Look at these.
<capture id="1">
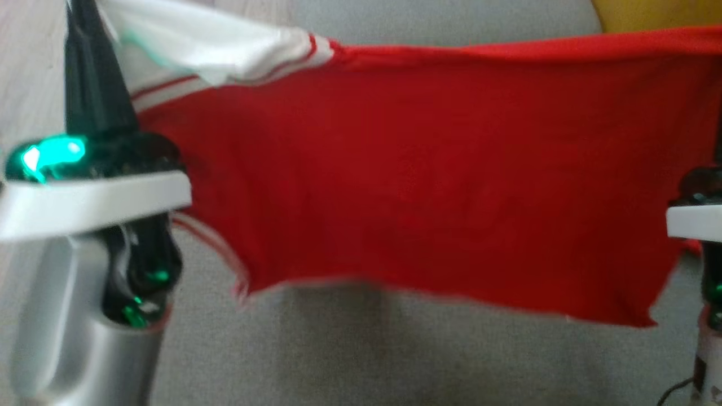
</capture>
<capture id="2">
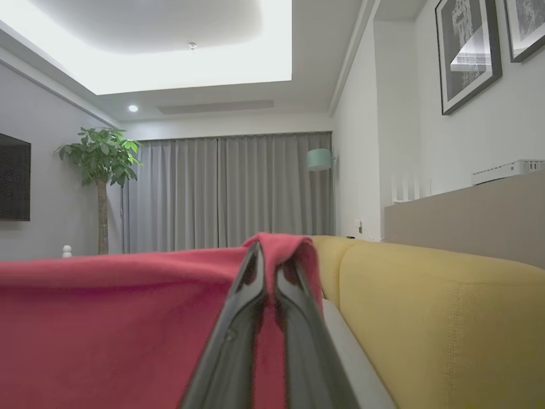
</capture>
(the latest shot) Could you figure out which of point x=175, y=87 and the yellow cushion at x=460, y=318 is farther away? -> point x=175, y=87
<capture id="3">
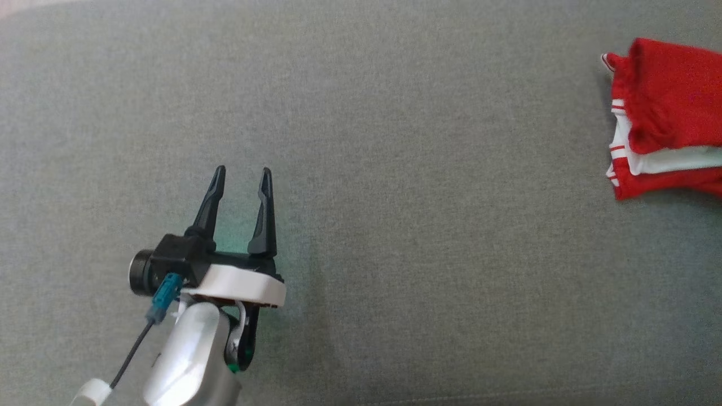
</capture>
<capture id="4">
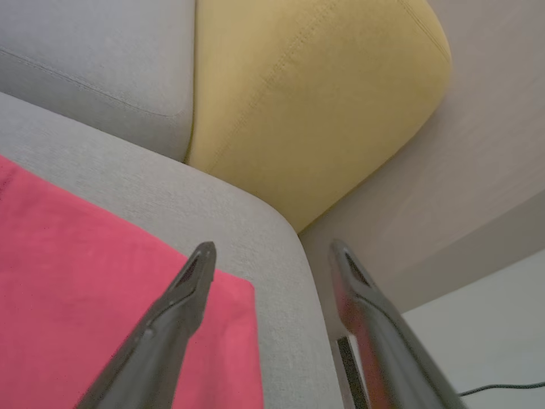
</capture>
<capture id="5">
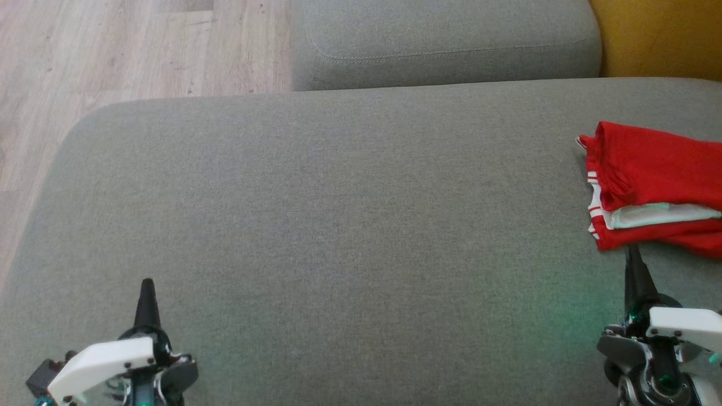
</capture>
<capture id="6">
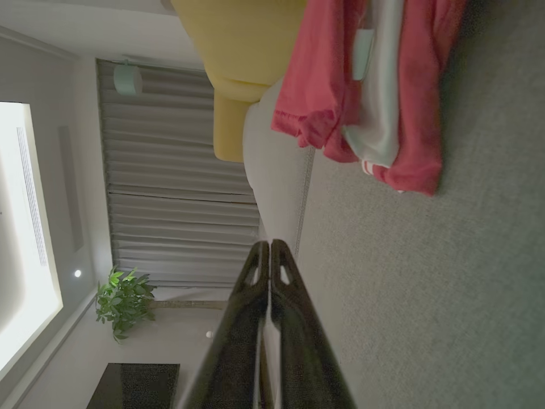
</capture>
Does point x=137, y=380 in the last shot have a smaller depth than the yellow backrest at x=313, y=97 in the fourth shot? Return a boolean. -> False
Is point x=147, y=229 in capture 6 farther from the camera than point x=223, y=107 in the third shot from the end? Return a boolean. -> True
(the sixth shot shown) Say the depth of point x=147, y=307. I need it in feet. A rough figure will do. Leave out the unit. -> 11
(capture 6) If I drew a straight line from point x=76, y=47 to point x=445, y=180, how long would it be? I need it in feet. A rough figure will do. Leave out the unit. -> 12
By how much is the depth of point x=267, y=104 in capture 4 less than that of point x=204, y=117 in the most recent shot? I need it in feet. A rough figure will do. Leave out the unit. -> 10
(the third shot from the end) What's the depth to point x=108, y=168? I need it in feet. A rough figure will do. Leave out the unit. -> 1
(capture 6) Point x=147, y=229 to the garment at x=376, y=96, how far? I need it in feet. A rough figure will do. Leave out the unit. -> 14
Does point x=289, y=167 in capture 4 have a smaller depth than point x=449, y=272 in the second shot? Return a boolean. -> True
